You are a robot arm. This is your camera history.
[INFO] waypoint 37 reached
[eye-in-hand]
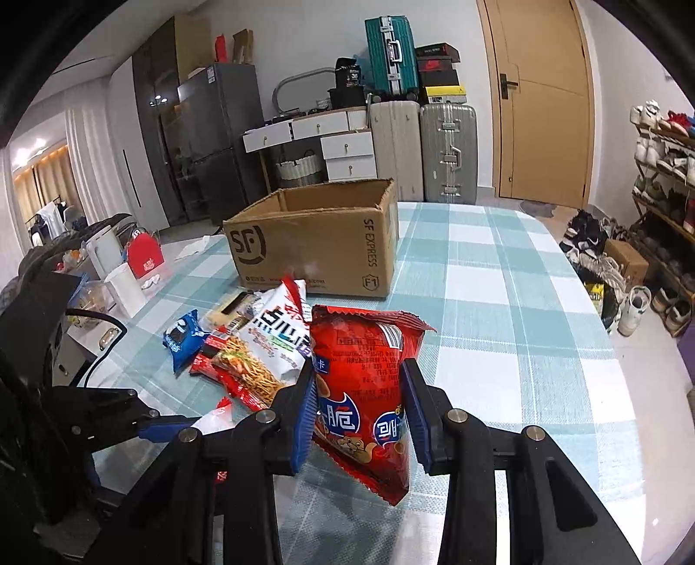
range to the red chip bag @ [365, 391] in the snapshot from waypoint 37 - 10.3 cm
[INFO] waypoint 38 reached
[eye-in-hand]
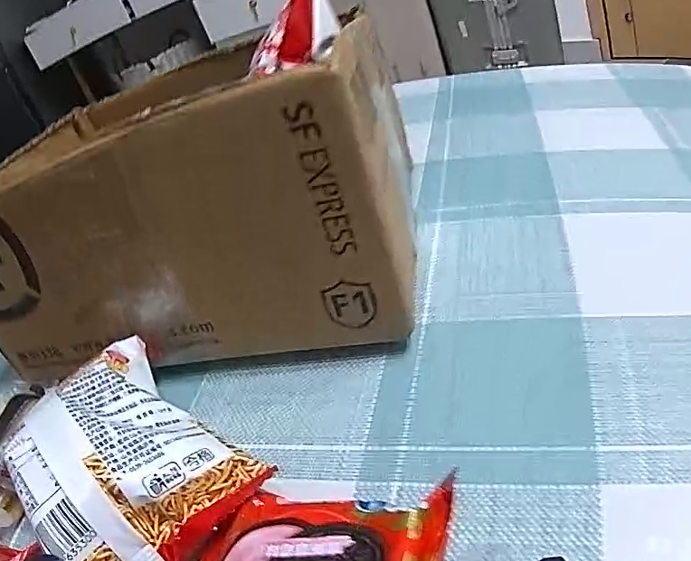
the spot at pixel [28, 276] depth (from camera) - 23.2 cm
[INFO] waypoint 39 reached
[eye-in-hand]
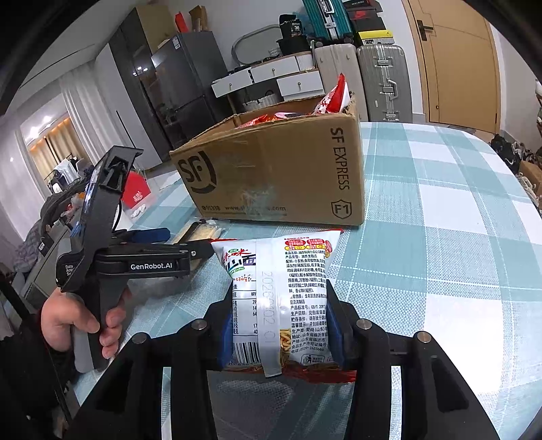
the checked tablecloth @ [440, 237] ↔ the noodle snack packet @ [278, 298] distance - 18.6 cm
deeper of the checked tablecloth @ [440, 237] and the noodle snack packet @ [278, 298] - the checked tablecloth
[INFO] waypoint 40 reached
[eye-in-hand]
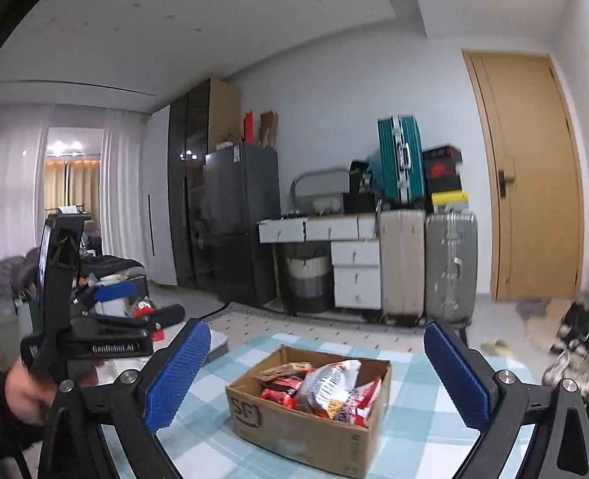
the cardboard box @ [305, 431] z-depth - 27.5 cm
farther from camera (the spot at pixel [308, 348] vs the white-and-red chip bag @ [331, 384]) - the spot at pixel [308, 348]
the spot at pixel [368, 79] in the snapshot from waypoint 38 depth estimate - 22.6 cm
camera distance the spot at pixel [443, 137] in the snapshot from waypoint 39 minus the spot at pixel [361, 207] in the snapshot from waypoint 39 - 12.1 cm
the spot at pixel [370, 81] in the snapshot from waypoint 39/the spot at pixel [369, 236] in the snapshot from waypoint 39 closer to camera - the spot at pixel [369, 236] in the snapshot from waypoint 39
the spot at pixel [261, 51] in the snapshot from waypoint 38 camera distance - 21.2 cm
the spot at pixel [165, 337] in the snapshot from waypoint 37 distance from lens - 29.1 cm
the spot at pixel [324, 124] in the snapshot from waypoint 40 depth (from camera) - 253.7 cm
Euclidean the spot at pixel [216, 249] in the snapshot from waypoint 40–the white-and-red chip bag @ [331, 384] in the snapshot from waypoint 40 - 267.5 cm
